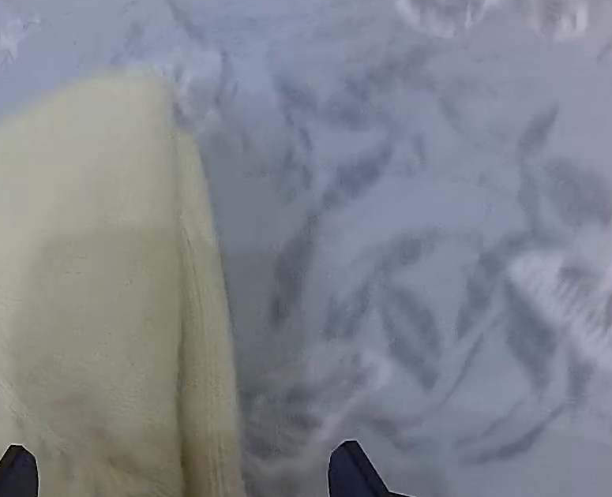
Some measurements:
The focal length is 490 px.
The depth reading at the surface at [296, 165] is 7.8 inches.
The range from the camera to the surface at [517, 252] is 6.4 inches.
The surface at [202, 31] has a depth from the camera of 9.8 inches.
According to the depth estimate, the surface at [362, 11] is 8.9 inches from the camera.
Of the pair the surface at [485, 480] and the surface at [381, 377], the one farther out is the surface at [381, 377].
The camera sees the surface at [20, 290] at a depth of 5.6 inches.
